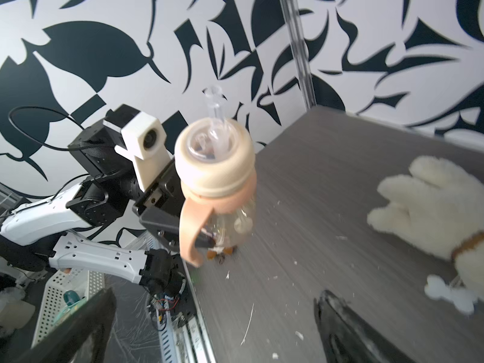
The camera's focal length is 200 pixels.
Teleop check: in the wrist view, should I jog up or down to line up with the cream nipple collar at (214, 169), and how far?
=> Shift 4.0 centimetres up to line up.
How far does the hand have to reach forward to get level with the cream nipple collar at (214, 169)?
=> 5.1 centimetres or so.
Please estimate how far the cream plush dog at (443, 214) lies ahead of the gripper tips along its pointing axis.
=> The cream plush dog at (443, 214): 19.6 centimetres.
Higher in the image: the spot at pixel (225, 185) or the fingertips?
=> The spot at pixel (225, 185) is higher in the image.
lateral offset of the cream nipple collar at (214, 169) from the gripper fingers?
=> About 0.5 centimetres to the left.
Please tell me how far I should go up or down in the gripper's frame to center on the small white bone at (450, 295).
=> The gripper should go 20.6 centimetres down.
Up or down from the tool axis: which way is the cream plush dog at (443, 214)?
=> Go down.
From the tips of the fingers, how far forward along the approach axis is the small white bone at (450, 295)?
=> 15.7 centimetres along the approach axis.
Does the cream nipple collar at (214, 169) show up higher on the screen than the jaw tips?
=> Yes.
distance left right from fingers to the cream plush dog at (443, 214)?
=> 33.5 centimetres to the right, approximately.
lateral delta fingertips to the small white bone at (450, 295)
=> Maybe 36.6 centimetres to the right.
